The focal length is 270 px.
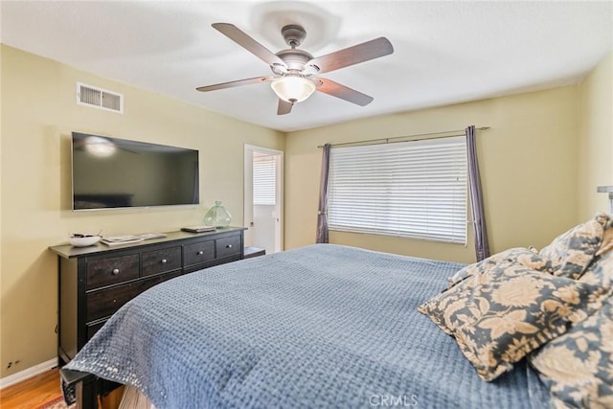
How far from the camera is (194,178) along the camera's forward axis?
326cm

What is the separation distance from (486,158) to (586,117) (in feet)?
2.67

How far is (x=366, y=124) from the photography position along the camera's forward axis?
3811 mm

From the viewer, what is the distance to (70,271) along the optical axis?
210 cm

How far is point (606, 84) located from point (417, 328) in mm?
2481

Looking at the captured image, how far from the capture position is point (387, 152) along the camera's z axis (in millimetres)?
3635

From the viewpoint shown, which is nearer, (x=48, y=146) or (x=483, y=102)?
(x=48, y=146)

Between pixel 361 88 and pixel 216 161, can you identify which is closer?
pixel 361 88

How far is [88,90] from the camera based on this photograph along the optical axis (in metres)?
2.42

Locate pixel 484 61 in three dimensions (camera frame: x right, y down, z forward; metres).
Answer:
(1.40, -1.12, 2.15)

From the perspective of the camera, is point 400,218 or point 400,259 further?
point 400,218

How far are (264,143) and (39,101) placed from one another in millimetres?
2582

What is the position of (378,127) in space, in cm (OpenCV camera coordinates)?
(98, -104, 370)

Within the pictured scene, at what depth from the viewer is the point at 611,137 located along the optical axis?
6.62 ft

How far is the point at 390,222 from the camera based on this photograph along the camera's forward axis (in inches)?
143

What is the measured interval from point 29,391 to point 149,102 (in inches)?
102

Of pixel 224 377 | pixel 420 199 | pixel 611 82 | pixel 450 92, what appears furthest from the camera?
pixel 420 199

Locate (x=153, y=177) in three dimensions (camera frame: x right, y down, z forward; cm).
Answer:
(-159, -28, 285)

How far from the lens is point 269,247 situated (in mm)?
4758

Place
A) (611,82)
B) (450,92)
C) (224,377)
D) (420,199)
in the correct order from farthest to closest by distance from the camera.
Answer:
(420,199)
(450,92)
(611,82)
(224,377)

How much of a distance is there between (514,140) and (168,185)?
3700 mm

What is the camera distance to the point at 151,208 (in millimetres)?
2895

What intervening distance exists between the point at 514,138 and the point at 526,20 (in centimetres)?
152
